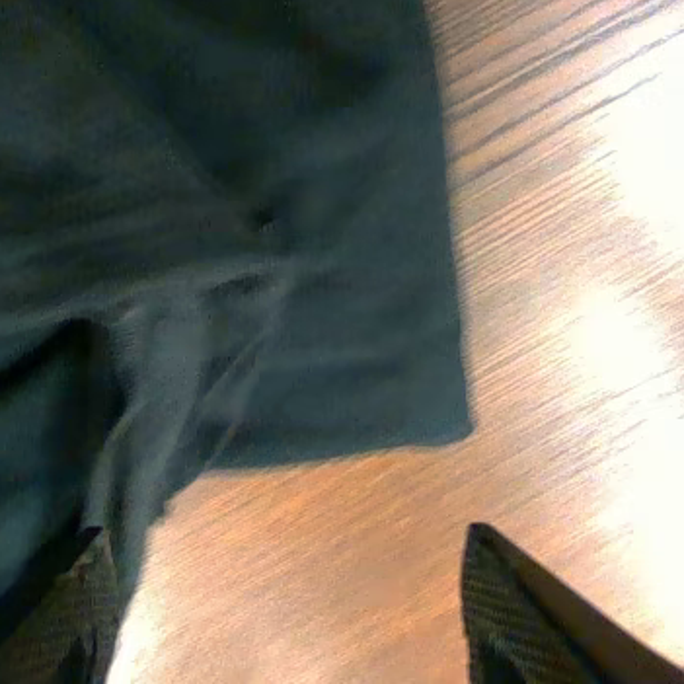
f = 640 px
distance, fingertips to the fabric at <63, 266>: 11.2 centimeters
